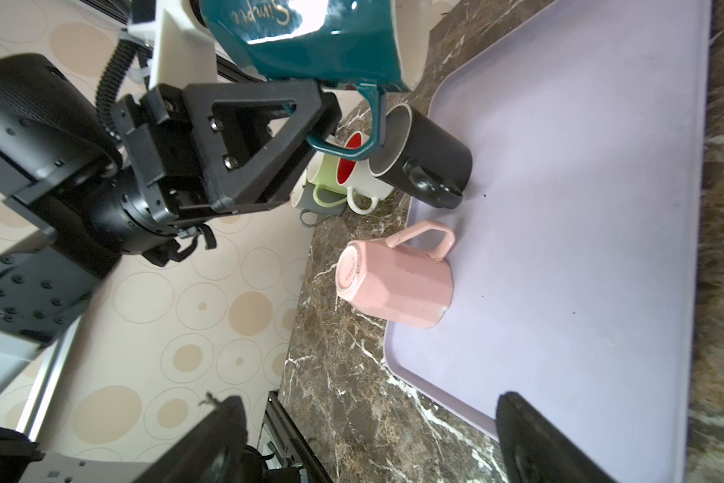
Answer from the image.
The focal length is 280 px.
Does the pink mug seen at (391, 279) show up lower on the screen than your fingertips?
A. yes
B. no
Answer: B
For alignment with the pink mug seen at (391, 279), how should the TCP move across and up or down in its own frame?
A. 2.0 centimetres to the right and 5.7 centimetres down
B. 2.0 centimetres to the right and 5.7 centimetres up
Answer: A
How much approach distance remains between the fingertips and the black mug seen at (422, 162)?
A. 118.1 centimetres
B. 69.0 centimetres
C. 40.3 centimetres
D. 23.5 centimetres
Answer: D
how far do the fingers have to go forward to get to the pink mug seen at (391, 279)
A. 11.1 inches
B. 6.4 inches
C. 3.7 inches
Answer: B
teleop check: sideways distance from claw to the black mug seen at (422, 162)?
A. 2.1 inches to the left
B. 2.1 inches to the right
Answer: B
